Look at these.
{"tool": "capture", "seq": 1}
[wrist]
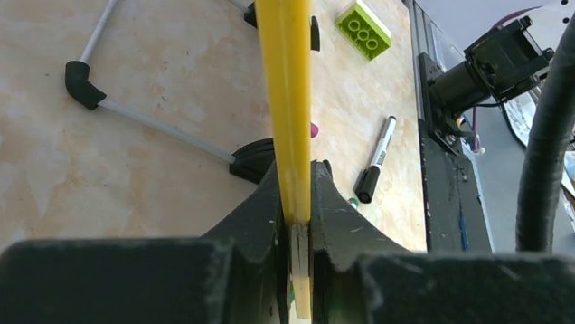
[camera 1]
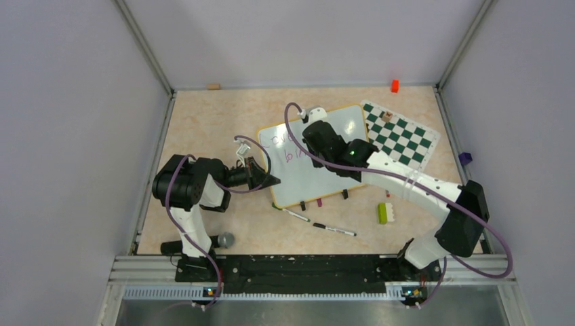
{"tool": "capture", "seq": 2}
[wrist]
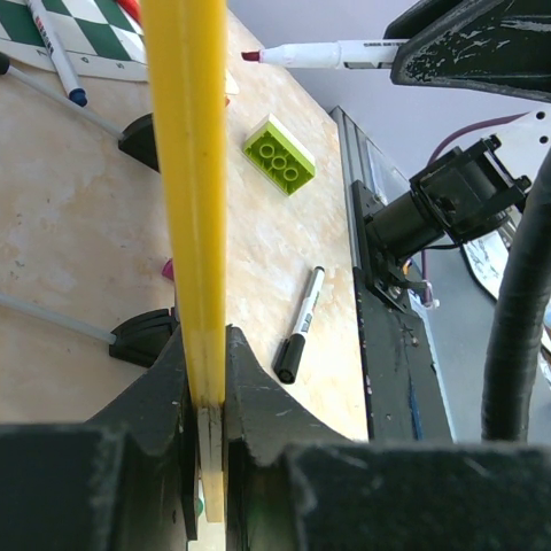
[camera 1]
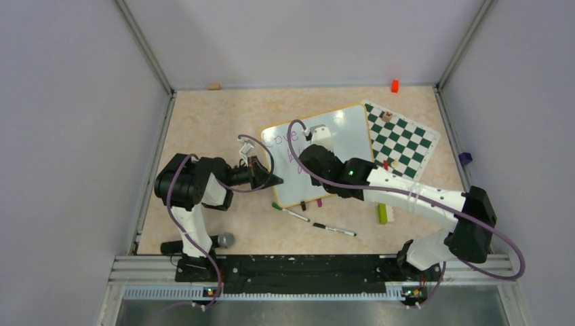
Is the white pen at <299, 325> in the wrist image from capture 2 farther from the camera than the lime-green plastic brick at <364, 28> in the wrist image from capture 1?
No.
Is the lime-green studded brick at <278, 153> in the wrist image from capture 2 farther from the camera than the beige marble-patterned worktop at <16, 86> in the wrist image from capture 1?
Yes.
